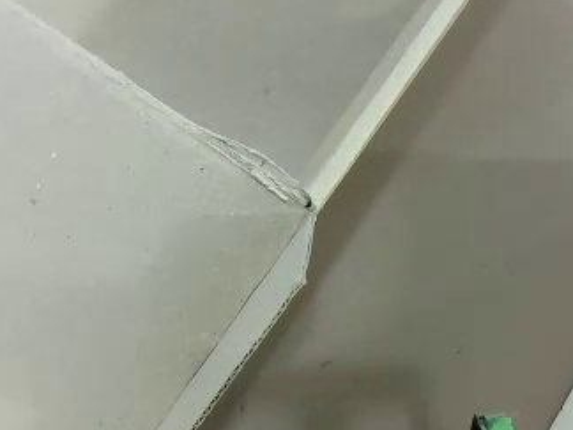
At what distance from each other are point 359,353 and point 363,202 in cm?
6.1

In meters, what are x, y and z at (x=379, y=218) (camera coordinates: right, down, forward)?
(0.038, 0.001, 0.262)

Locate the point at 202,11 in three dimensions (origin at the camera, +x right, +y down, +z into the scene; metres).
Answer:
(-0.035, -0.086, 0.261)

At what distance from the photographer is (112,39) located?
0.254 m

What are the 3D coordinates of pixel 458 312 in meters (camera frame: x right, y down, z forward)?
(0.069, 0.039, 0.251)

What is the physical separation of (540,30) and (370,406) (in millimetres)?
184

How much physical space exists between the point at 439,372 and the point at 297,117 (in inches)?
4.61

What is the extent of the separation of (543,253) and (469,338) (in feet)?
0.162

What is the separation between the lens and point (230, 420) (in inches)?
9.74

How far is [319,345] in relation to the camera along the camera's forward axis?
0.820ft

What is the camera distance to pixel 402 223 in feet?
0.857

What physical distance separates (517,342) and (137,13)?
208 mm

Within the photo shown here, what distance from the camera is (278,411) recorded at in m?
0.246

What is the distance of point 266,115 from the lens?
0.850 feet

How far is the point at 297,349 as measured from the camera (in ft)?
0.822

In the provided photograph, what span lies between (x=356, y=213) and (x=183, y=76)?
9.0cm

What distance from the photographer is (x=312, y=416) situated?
24.5 cm

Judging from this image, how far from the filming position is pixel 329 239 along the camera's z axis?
0.260 m
